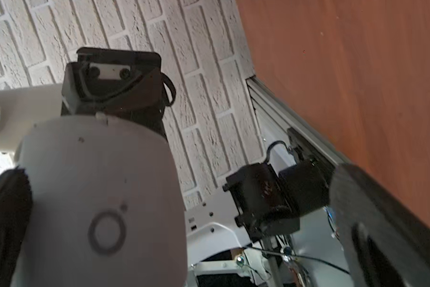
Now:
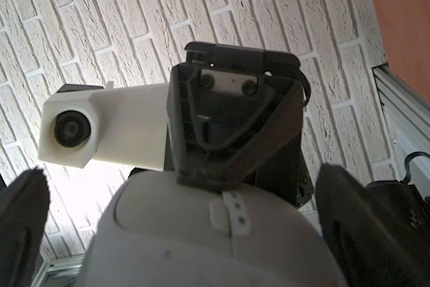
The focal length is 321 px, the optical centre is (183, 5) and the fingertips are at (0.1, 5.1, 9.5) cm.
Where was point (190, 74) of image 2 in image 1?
[81, 66]
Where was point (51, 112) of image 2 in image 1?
out of view
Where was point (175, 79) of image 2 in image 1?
[70, 71]
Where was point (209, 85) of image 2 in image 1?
[96, 74]
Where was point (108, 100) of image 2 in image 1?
[8, 98]
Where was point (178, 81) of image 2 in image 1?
[72, 72]
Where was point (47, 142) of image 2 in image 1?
out of view
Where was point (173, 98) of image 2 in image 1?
[66, 80]
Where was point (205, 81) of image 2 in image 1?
[93, 71]
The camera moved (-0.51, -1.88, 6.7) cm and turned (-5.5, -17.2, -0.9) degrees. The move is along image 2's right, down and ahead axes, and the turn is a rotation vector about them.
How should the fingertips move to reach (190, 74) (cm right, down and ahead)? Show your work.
Match in image 1: (81, 66)
Lens distortion: small
With the camera's turn undone = (81, 66) rotated by (5.5, 17.2, 0.9) degrees = (181, 31)
Shift in y = 31 - 74 = -43 px
Pixels from centre = 31 - 5 = 26 px
Depth = (focal length × move down - pixels from centre × move ahead) / shift = (321 × (-1.88) - 26 × 6.7) / (-43) = (-603.48 - 174.2) / (-43) = -777.68 / (-43) = 18.1 cm
Right of the camera ≈ 0.4 cm
Down from the camera ≈ 3.7 cm
From the fingertips = (right, down, depth) - fingertips = (0.4, 3.7, 18.1) - (0.1, 5.1, 9.5) = (0.3, -1.4, 8.6) cm
Between the fingers? no
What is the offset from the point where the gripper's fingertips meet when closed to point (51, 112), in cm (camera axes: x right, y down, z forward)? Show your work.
Match in image 1: out of view, so can't triangulate
Depth by eye ≈ 20.3 cm
Right of the camera ≈ -8.4 cm
Down from the camera ≈ 6.3 cm
From the fingertips = (right, down, depth) - fingertips = (-8.4, 6.3, 20.3) - (0.1, 5.1, 9.5) = (-8.5, 1.2, 10.8) cm
Between the fingers? no
